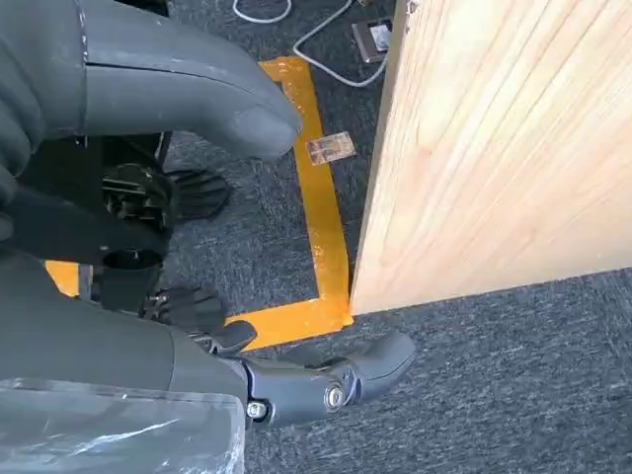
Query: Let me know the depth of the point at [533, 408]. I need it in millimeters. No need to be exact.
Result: 700 millimetres
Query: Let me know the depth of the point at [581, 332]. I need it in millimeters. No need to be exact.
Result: 738 millimetres
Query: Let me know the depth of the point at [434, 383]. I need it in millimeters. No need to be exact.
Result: 717 millimetres
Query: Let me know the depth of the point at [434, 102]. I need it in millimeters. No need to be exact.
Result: 244 millimetres
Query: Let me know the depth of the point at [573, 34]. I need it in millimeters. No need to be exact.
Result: 213 millimetres
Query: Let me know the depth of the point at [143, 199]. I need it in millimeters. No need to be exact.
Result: 353 millimetres
